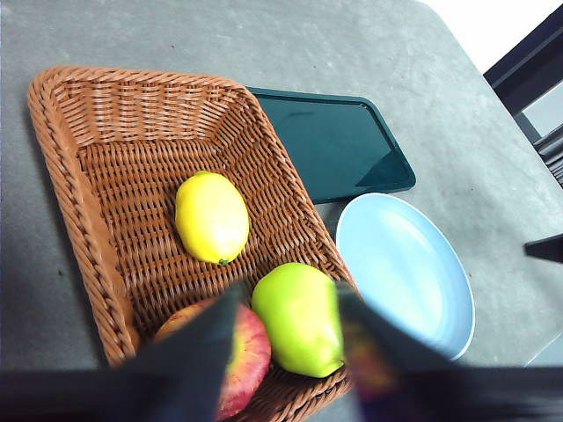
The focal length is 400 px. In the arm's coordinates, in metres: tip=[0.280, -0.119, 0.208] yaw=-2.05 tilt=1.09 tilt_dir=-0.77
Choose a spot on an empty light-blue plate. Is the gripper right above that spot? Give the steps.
Empty light-blue plate: pixel (405, 272)
Where the gripper would land: (148, 409)
Error right in the image ≈ 0.266 m
Error up in the image ≈ 0.173 m
Image right, in the arm's axes = (cos(yaw), sin(yaw)) = (cos(-2.05), sin(-2.05)) = (-0.461, -0.887)
Image up, in the arm's axes = (-sin(yaw), cos(yaw)) = (0.887, -0.461)
Move = error right × image right + error up × image up = 0.266 × (-0.461, -0.887) + 0.173 × (0.887, -0.461) = (0.031, -0.316) m
Goal = tip + move = (0.280, -0.119) + (0.031, -0.316) = (0.311, -0.435) m
Length of the move = √(0.031² + (-0.316)²) = 0.318 m
Lined up (within 0.02 m)? 0.318 ≥ 0.02, so no
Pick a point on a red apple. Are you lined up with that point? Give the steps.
Red apple: pixel (247, 351)
Where the gripper would land: (148, 409)
Error right in the image ≈ 0.037 m
Error up in the image ≈ 0.022 m
Image right, in the arm's axes = (cos(yaw), sin(yaw)) = (cos(-2.05), sin(-2.05)) = (-0.461, -0.887)
Image up, in the arm's axes = (-sin(yaw), cos(yaw)) = (0.887, -0.461)
Move = error right × image right + error up × image up = 0.037 × (-0.461, -0.887) + 0.022 × (0.887, -0.461) = (0.002, -0.043) m
Goal = tip + move = (0.280, -0.119) + (0.002, -0.043) = (0.282, -0.162) m
Length of the move = √(0.002² + (-0.043)²) = 0.043 m
Lined up (within 0.02 m)? 0.043 ≥ 0.02, so no
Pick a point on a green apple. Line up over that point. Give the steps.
Green apple: pixel (300, 319)
Where the gripper would land: (148, 409)
Error right in the image ≈ 0.075 m
Error up in the image ≈ 0.049 m
Image right, in the arm's axes = (cos(yaw), sin(yaw)) = (cos(-2.05), sin(-2.05)) = (-0.461, -0.887)
Image up, in the arm's axes = (-sin(yaw), cos(yaw)) = (0.887, -0.461)
Move = error right × image right + error up × image up = 0.075 × (-0.461, -0.887) + 0.049 × (0.887, -0.461) = (0.009, -0.089) m
Goal = tip + move = (0.280, -0.119) + (0.009, -0.089) = (0.289, -0.208) m
Length of the move = √(0.009² + (-0.089)²) = 0.089 m
Already lined up (within 0.02 m)? 0.089 ≥ 0.02, so no
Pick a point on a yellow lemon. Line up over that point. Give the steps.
Yellow lemon: pixel (211, 217)
Where the gripper would land: (148, 409)
Error right in the image ≈ 0.006 m
Error up in the image ≈ 0.119 m
Image right, in the arm's axes = (cos(yaw), sin(yaw)) = (cos(-2.05), sin(-2.05)) = (-0.461, -0.887)
Image up, in the arm's axes = (-sin(yaw), cos(yaw)) = (0.887, -0.461)
Move = error right × image right + error up × image up = 0.006 × (-0.461, -0.887) + 0.119 × (0.887, -0.461) = (0.103, -0.060) m
Goal = tip + move = (0.280, -0.119) + (0.103, -0.060) = (0.383, -0.179) m
Length of the move = √(0.103² + (-0.060)²) = 0.119 m
Already lined up (within 0.02 m)? 0.119 ≥ 0.02, so no
